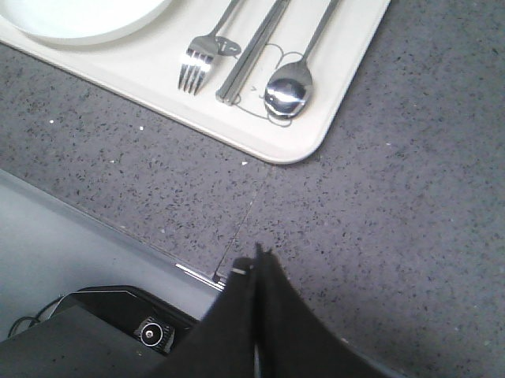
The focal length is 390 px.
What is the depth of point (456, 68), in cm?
32.8
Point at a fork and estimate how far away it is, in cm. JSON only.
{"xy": [202, 50], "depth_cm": 32.4}
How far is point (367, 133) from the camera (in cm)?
30.8
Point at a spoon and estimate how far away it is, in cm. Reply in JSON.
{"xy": [289, 87], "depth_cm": 31.3}
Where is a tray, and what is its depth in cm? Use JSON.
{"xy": [137, 66], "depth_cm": 33.2}
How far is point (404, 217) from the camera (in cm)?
28.3
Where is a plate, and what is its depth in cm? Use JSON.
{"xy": [57, 21], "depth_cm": 34.9}
